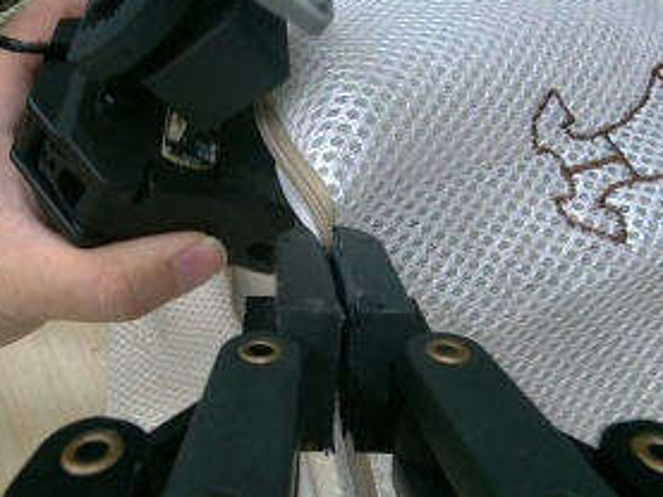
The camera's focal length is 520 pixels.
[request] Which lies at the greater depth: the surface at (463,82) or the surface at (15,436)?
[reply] the surface at (15,436)
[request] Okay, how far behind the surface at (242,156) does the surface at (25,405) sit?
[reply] 10.1 cm
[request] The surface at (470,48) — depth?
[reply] 15.9 cm
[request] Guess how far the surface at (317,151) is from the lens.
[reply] 12.6 cm
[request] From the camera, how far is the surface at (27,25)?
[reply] 13.2 cm
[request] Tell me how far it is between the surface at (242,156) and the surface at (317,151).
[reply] 2.9 cm
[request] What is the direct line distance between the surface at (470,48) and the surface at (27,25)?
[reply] 12.7 cm
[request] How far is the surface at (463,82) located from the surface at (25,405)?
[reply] 24.6 cm
